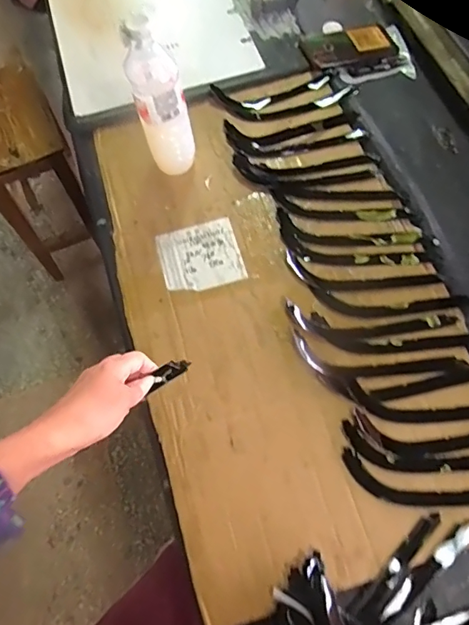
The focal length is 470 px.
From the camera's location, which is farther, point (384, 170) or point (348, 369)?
point (384, 170)

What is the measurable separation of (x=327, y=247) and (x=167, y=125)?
10.77 inches

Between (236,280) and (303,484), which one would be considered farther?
(236,280)

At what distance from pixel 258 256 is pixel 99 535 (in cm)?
101.7

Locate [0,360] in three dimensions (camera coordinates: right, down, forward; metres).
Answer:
(-0.778, 0.161, 1.551)

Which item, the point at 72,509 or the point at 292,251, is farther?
the point at 72,509

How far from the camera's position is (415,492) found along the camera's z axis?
521mm

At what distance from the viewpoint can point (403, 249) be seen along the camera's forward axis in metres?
0.65

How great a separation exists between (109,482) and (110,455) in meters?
0.07

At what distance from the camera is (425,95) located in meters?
0.78

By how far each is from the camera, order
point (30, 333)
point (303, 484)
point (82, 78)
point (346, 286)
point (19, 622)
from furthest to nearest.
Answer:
point (30, 333) > point (19, 622) > point (82, 78) > point (346, 286) > point (303, 484)

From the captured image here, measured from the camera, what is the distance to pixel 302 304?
2.040 feet

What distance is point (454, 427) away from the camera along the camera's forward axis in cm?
55.3

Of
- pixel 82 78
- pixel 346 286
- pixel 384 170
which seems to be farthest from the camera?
pixel 82 78

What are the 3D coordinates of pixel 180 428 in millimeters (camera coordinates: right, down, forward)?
(-65, 140, 562)

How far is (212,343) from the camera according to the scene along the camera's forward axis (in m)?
0.61

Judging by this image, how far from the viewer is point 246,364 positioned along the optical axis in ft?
1.94

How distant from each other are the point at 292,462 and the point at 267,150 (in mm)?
466

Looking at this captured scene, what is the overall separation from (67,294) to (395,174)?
4.011ft

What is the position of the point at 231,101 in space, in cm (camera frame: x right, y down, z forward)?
(-0.6, -34.7, 76.9)

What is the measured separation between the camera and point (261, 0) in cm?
85.1

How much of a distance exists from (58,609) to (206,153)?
1.20 m
